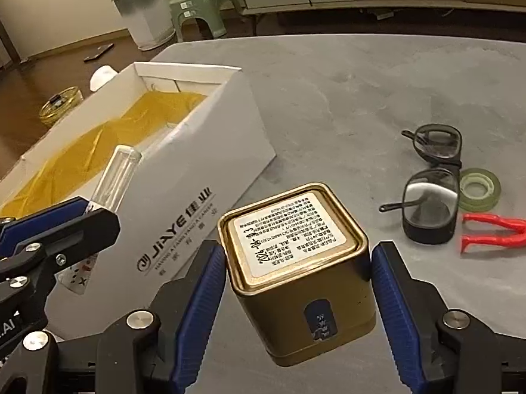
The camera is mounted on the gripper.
How wide is the gold tin located at (305, 276), for grasping purposes?
1.7 inches
